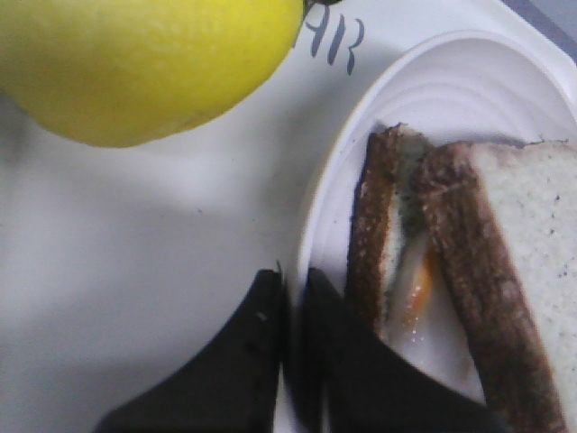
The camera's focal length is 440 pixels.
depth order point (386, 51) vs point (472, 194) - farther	point (386, 51)
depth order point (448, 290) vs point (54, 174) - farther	point (448, 290)
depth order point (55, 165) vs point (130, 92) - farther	point (55, 165)
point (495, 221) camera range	0.14 metres
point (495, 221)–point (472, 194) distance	0.01 metres
